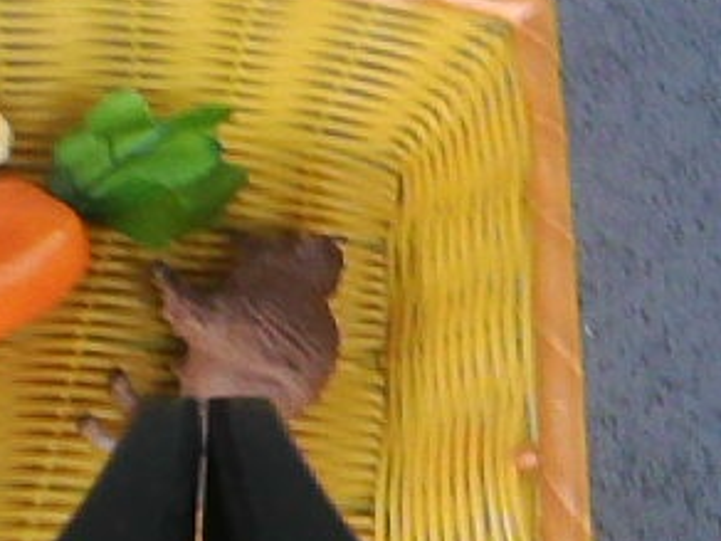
In the real scene, the surface at column 714, row 371 and the surface at column 512, row 40 are separated by 129 millimeters, point to point.
The surface at column 714, row 371 sits 422 millimeters from the camera.
From the viewpoint of this photo, the surface at column 512, row 40 is 388 millimeters away.
Between the surface at column 687, row 255 and the surface at column 28, row 184, the nearer to the camera turns out to be the surface at column 28, row 184.
The distance from the camera to the surface at column 425, row 33 comes out to 391 millimeters.
